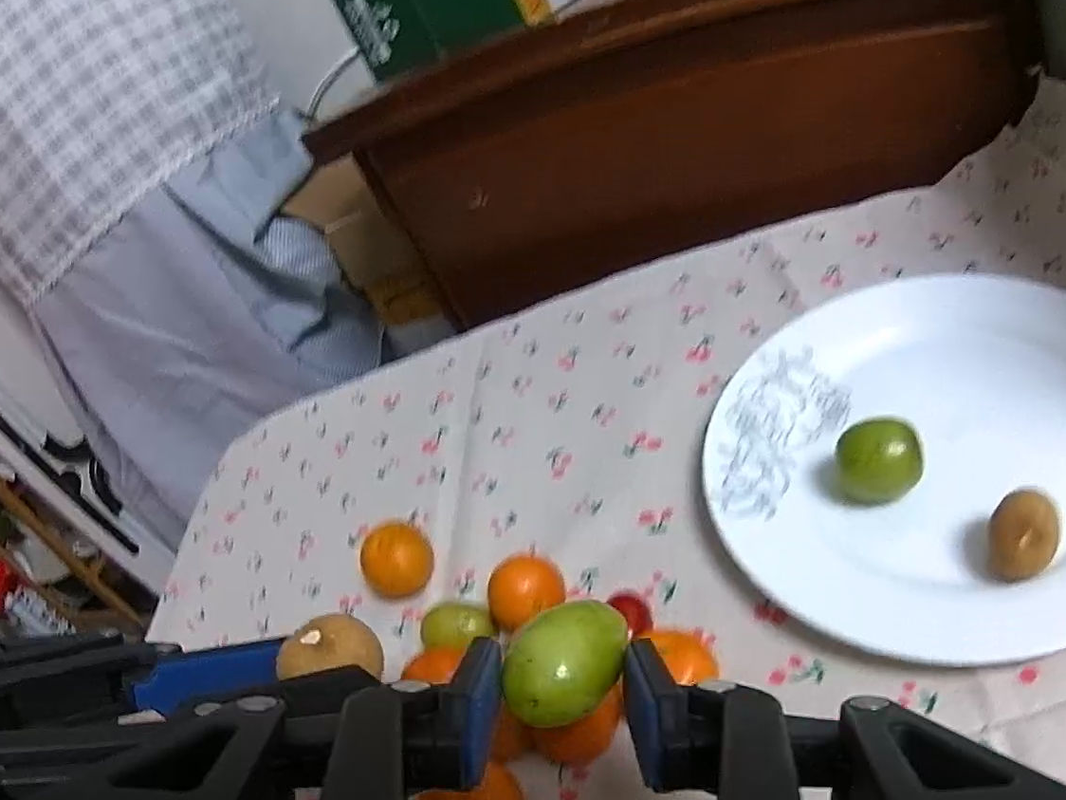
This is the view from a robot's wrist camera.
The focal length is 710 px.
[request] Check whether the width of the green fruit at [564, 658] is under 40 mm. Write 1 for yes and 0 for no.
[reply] 1
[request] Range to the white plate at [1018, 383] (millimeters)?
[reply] 251 mm
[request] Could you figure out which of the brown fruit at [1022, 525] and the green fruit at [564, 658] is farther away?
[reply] the brown fruit
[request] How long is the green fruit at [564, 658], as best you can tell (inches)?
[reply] 1.2 in
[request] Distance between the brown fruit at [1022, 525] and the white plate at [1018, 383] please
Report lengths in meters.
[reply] 0.097 m
